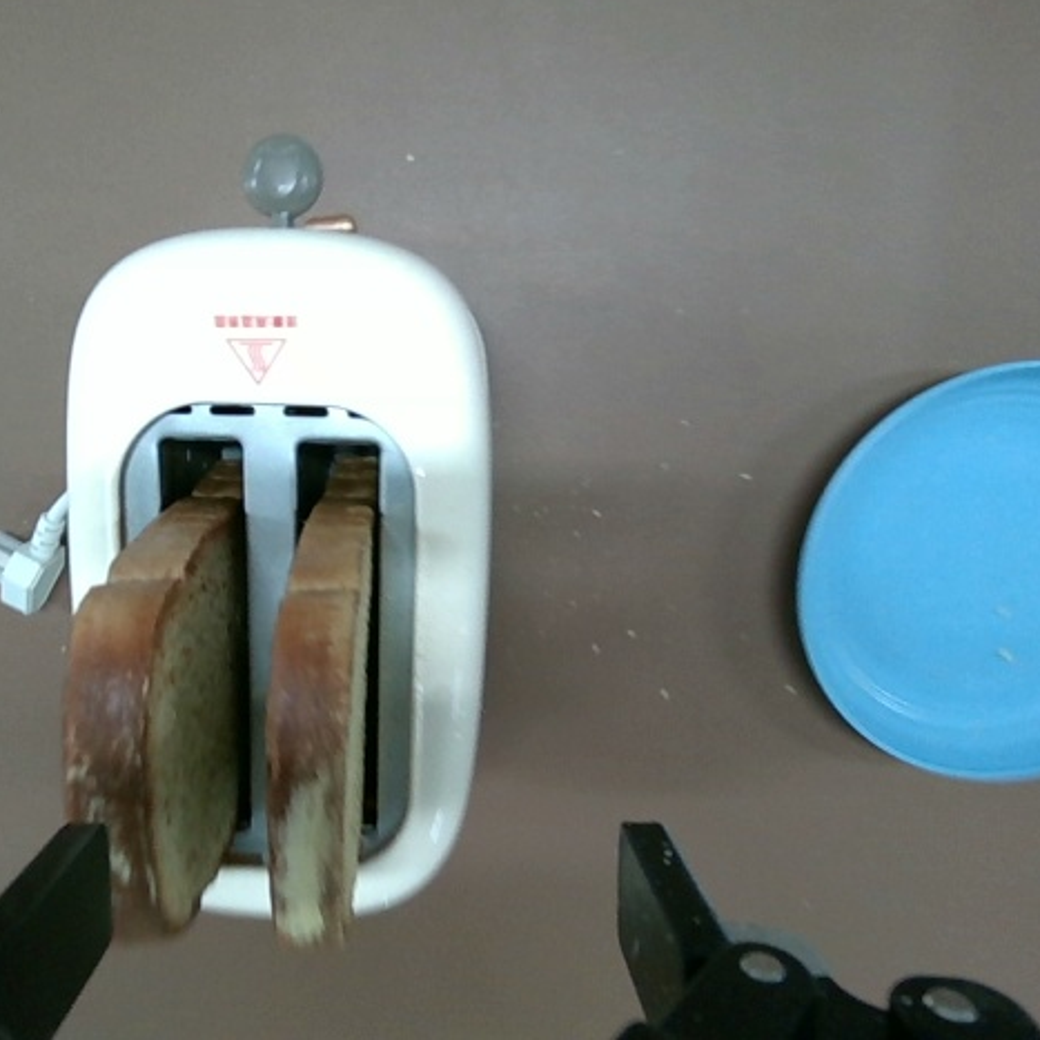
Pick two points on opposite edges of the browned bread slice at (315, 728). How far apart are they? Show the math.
True size ≈ 12.9 cm
Opposite edges: (305, 945), (327, 487)
Apparent size = √((327 - 305)² + (945 - 487)²) = 459 px
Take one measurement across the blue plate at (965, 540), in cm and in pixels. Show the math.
True size ≈ 19.2 cm
Opposite edges: (963, 377), (963, 776)
Apparent size = 776 - 377 = 399 px
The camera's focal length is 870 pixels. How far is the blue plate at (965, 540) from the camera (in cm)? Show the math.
Distance from the camera = focal length · true size / apparent size = 870 · 19.2 / 399 = 41.9 cm
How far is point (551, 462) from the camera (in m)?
0.412
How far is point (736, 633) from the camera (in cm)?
42.6
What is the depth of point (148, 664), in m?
0.196
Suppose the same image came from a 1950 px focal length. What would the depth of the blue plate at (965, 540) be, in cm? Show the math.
Distance from the camera = focal length · true size / apparent size = 1950 · 19.2 / 399 = 93.8 cm
